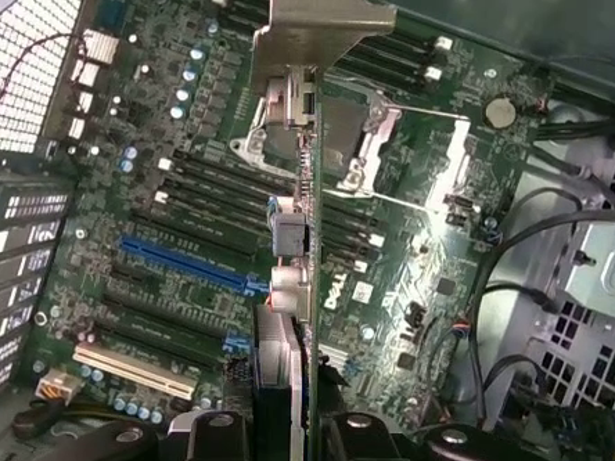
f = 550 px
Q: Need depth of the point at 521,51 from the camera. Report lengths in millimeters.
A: 372 millimeters
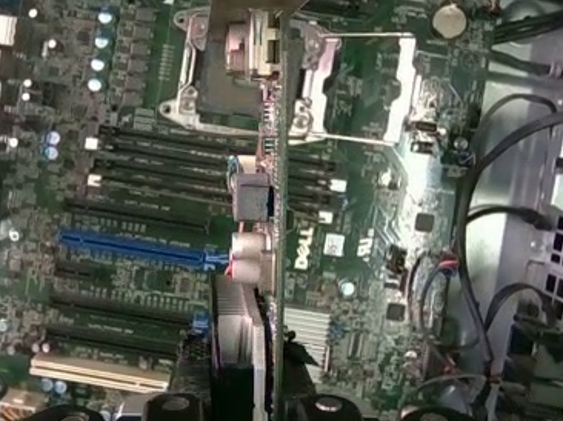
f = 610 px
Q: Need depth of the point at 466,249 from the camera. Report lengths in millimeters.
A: 401 millimeters
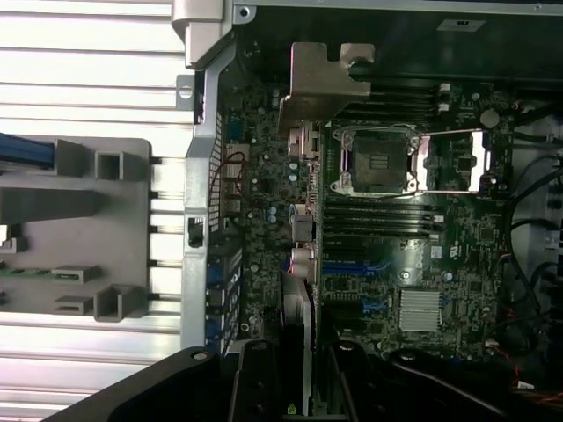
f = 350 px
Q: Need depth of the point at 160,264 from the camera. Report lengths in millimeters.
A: 406 millimeters
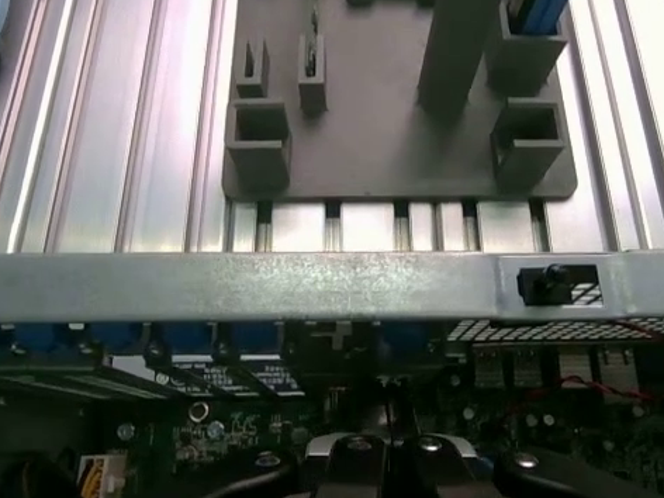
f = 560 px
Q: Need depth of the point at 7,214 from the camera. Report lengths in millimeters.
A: 325 millimeters
